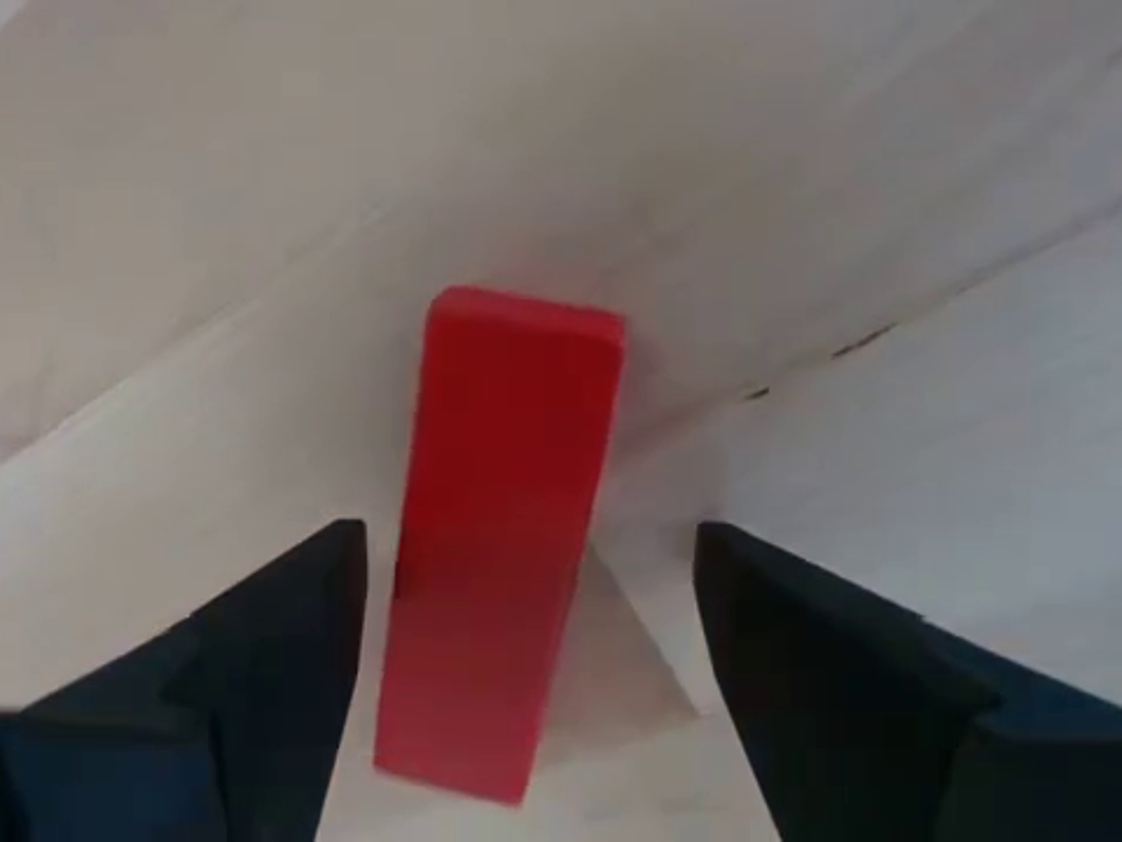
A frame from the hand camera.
In the real world, how wide is the red block at x=524, y=354?
A. 24 mm
B. 76 mm
C. 42 mm
=> A. 24 mm
Depth of the red block at x=524, y=354 from the viewer?
A. 423 mm
B. 195 mm
C. 90 mm
=> C. 90 mm
